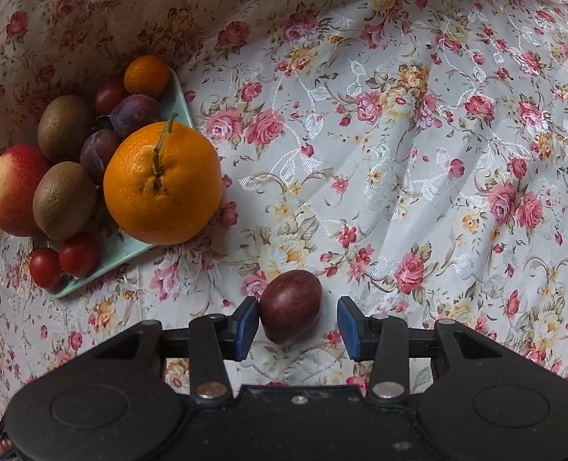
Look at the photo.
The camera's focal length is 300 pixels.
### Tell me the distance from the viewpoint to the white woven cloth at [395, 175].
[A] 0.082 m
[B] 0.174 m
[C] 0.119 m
[B]

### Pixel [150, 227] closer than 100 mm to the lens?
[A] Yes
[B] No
[B]

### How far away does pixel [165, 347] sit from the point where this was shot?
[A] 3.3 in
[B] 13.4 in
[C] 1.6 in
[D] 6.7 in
[A]

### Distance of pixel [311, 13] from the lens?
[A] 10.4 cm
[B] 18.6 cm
[B]

